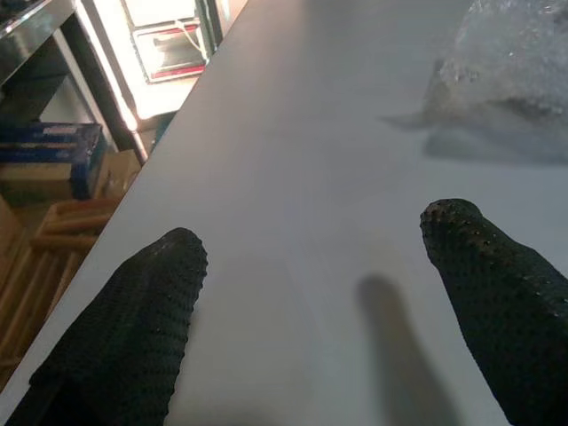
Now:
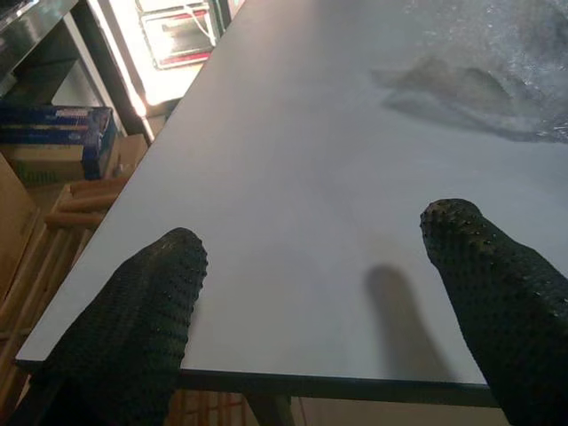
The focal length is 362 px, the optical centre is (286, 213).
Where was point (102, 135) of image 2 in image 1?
[91, 152]
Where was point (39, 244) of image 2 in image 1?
[23, 268]
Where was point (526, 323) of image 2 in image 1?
on the gripper
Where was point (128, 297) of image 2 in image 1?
on the gripper
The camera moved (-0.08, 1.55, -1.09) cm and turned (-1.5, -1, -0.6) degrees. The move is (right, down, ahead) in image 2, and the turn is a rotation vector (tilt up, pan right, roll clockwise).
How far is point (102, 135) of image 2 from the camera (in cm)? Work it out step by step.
Same point in image 1: (91, 152)
Lens distortion: small
Corrected for the turn = (91, 152) rotated by (1.5, 1, 0.6) degrees = (99, 141)
Parallax in y = 141 - 135 = 6 px, too small to triangulate
Depth ~ 78.2 cm
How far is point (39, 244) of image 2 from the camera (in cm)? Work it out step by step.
Same point in image 1: (23, 268)
Lens distortion: small
Corrected for the turn = (23, 268) rotated by (1.5, 1, 0.6) degrees = (33, 255)
Parallax in y = 255 - 244 = 11 px
Pixels from centre = 255 - 213 = 42 px
Depth = (focal length * move down - pixels from centre * move ahead) / parallax = (362 * 1.55 - 42 * (-1.09)) / 11 = (561.1 - (-45.78)) / 11 = 606.88 / 11 = 55.2 cm
